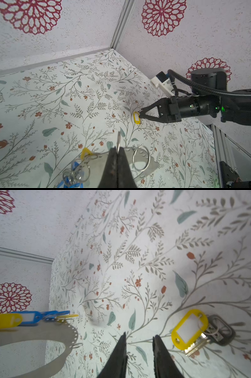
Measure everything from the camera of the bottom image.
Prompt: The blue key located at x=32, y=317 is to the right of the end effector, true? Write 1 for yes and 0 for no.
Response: 0

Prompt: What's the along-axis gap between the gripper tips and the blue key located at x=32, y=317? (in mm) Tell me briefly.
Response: The blue key located at x=32, y=317 is 83 mm ahead.

